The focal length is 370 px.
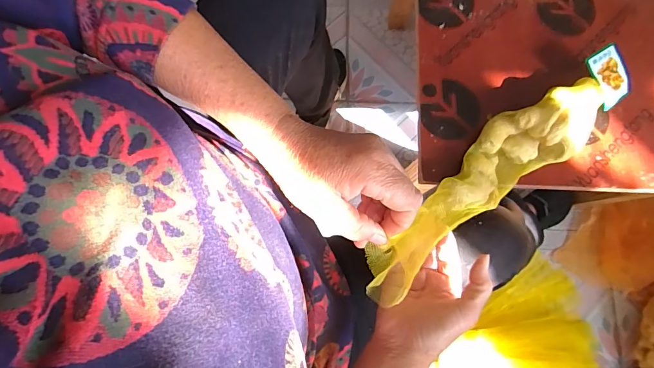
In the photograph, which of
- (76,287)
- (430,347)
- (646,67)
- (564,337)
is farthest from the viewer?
(564,337)

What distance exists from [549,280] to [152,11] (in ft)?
3.16

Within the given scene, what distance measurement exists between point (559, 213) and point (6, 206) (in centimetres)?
96.0

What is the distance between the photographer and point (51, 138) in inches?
6.47

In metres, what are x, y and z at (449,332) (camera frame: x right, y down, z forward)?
(0.104, 0.126, 0.315)

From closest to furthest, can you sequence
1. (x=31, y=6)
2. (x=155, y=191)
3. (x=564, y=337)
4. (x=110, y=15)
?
(x=155, y=191) → (x=31, y=6) → (x=110, y=15) → (x=564, y=337)

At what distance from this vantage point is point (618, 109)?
0.43m

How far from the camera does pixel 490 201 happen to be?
0.38m

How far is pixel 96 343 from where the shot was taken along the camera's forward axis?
5.79 inches

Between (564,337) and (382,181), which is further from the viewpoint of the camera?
(564,337)

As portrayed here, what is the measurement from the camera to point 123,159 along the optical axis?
0.620 ft

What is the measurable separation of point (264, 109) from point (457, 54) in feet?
0.91

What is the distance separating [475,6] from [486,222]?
0.853 ft

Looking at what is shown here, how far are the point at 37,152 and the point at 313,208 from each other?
160 millimetres

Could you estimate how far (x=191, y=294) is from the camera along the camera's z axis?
0.19 meters

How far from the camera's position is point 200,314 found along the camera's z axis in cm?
18.3

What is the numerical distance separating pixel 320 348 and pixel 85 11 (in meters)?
0.33

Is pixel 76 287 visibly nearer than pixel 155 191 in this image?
Yes

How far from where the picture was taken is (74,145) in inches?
6.90

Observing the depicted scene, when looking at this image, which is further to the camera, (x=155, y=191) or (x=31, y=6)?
(x=31, y=6)

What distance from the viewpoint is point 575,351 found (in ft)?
2.65

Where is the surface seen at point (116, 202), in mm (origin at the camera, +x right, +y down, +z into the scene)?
(-100, 9, 178)

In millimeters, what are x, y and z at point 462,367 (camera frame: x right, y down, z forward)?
(280, 380, 770)
